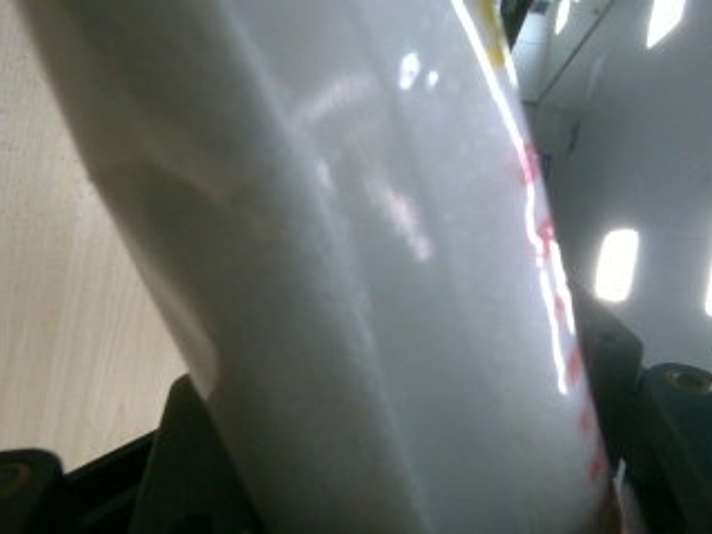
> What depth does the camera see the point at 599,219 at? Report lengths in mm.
2788mm
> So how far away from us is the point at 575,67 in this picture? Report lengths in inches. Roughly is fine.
117in
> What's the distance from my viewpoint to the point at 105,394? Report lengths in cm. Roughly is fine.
29cm
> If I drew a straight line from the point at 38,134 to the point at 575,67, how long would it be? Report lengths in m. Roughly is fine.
3.37m
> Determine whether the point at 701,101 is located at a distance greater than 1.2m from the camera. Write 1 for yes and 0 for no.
1
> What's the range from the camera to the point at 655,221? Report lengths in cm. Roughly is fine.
234cm
